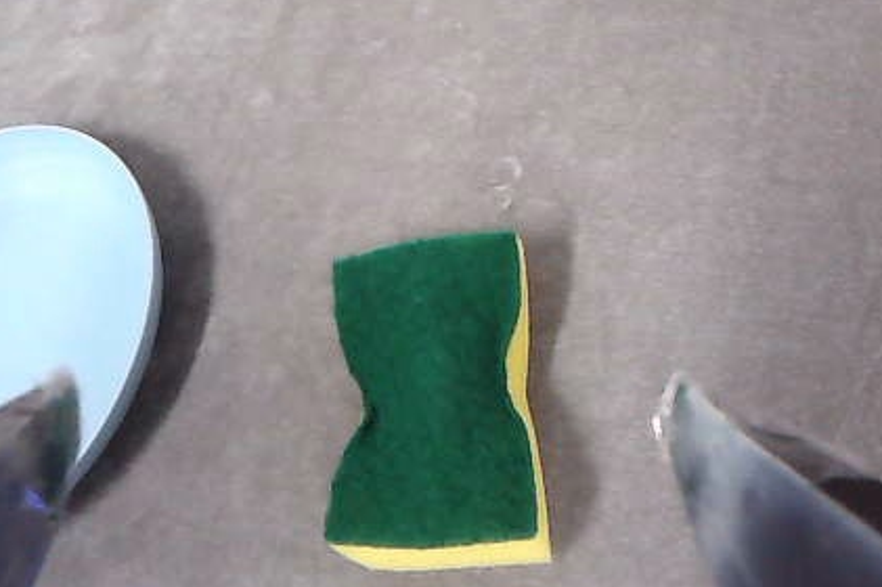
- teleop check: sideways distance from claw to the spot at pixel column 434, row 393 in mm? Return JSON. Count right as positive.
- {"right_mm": 18}
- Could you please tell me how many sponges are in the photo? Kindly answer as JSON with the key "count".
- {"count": 1}
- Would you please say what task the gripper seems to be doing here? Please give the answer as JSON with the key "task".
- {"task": "reaching to pick up the green and yellow sponge"}
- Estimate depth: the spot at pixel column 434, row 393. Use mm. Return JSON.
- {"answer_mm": 293}
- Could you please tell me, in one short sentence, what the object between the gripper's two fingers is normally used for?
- It is normally used for scrubbing and washing dishes or surfaces.
